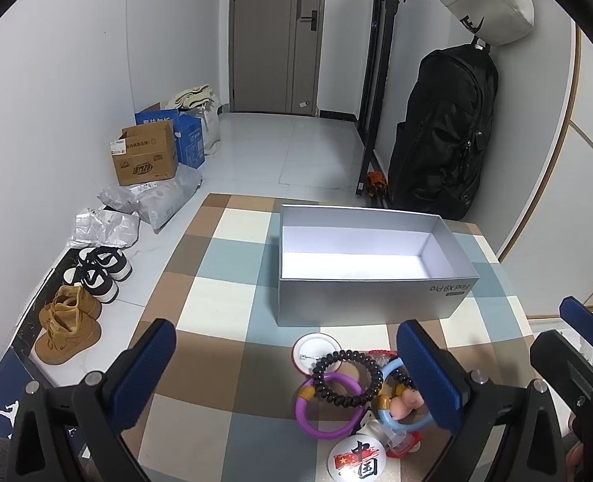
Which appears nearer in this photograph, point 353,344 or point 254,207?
point 353,344

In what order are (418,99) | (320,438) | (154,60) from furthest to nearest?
1. (154,60)
2. (418,99)
3. (320,438)

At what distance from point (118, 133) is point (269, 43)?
1723mm

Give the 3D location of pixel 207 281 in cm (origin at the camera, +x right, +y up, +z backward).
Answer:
(-9.0, -4.1, -24.8)

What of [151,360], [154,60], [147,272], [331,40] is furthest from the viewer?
[331,40]

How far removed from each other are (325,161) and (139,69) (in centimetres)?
120.6

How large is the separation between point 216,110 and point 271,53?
108.8cm

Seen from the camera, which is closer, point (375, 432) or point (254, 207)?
point (375, 432)

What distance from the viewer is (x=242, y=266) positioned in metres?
0.270

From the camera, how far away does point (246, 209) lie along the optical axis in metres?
0.348

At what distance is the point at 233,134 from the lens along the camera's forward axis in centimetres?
178.8

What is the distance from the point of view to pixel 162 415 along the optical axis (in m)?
0.142

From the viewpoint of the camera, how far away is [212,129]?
1.421m

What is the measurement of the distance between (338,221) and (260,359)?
155 mm

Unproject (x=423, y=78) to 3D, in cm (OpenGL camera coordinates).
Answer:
(30.3, 38.6, -46.9)

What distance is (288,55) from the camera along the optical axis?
1.934m

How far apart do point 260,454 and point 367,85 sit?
7.561 feet

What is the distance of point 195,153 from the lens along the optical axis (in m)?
1.262

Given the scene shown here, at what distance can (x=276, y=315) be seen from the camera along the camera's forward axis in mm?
229

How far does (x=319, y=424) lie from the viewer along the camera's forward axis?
6.07 inches

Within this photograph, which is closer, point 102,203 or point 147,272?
point 147,272

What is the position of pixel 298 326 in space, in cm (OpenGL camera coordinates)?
(0.2, -7.6, -22.1)

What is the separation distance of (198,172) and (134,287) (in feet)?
2.168
